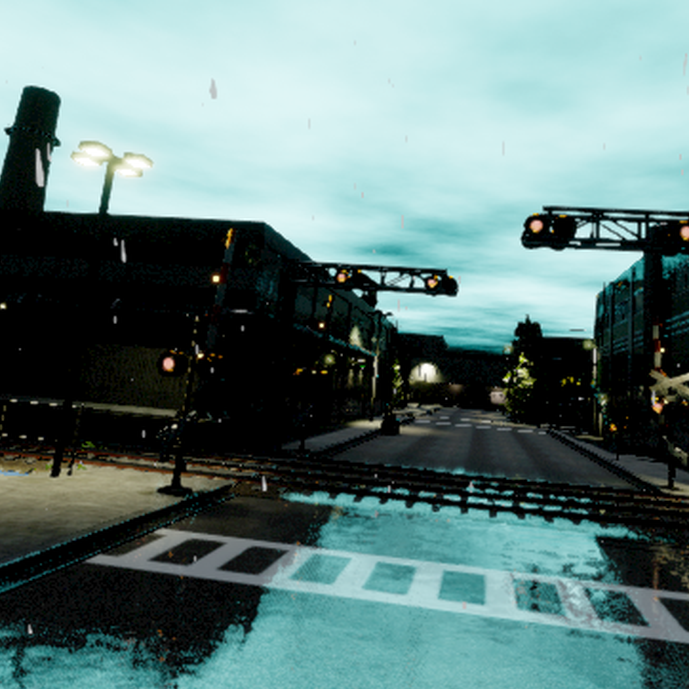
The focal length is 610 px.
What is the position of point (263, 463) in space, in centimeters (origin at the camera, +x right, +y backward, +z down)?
(-301, -2495, 451)

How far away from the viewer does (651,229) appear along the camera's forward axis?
39.9 m

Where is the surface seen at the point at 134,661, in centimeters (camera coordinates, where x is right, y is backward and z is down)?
(-258, -854, 392)

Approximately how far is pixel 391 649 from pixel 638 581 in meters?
6.97

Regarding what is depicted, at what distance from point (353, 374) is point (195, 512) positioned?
130 ft

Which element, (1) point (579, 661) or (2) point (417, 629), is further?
(2) point (417, 629)

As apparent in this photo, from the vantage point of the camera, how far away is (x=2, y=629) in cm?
931

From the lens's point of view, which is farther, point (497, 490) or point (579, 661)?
point (497, 490)

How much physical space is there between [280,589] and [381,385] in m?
61.2

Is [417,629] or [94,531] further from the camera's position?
[94,531]

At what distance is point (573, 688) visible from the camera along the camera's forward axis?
8340 mm

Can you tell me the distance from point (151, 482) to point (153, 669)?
37.9 ft

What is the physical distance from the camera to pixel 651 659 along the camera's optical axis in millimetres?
9340

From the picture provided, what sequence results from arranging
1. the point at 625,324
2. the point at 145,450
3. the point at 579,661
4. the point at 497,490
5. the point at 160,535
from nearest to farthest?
1. the point at 579,661
2. the point at 160,535
3. the point at 497,490
4. the point at 145,450
5. the point at 625,324

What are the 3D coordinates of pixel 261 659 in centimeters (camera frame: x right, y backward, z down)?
(-103, -875, 408)

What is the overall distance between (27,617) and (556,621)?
819 centimetres

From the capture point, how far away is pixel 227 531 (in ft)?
50.1

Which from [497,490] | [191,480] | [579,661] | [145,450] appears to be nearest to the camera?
[579,661]

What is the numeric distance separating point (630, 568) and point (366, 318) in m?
46.7

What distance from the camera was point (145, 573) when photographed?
11946mm

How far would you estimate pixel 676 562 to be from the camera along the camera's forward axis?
15047 millimetres

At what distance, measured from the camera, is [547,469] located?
1289 inches

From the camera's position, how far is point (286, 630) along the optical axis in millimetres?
9720
